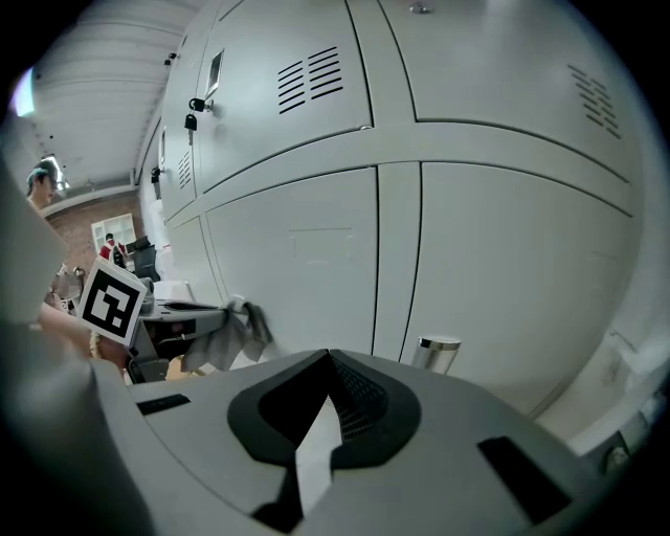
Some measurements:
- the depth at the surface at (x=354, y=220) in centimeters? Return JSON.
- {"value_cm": 13}
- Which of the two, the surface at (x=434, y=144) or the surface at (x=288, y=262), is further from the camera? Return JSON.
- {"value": "surface at (x=288, y=262)"}
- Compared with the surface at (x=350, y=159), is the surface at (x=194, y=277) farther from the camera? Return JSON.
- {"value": true}
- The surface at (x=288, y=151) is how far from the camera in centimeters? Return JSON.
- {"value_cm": 13}
